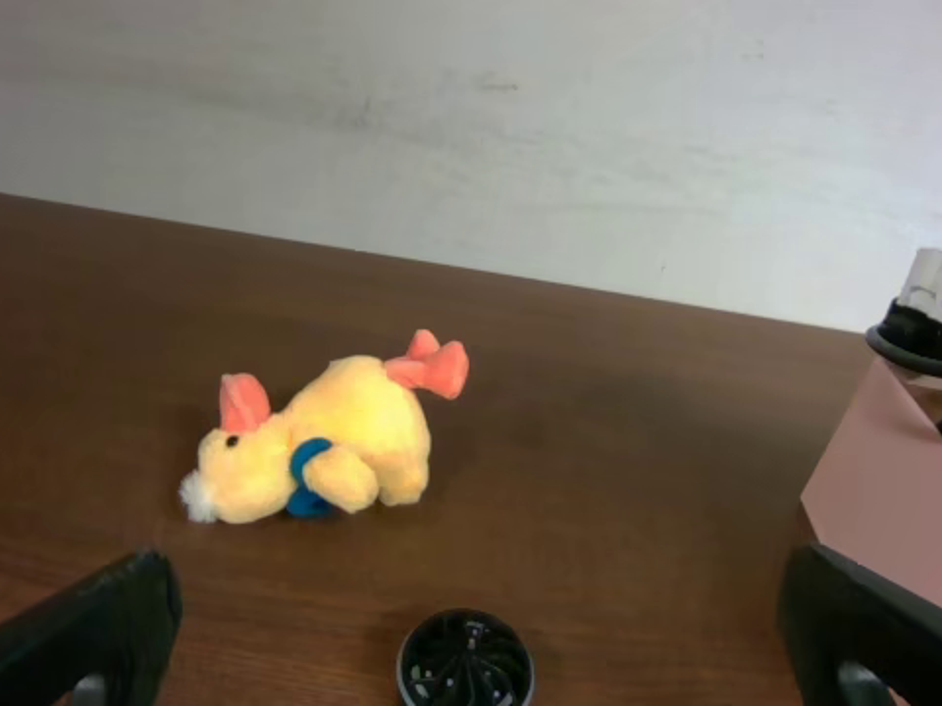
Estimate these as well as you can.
If someone looked at this image through the back of the sheet, on which side of the yellow plush toy would they see the black disc, left or right?
Answer:
Left
If the yellow plush toy is handed over to where the black disc sits, which way does it travel in the image, left or right?
Answer:
Right
Measuring distance in pixels from the image's bottom edge, which of the black disc or the yellow plush toy is farther?
Answer:
The yellow plush toy
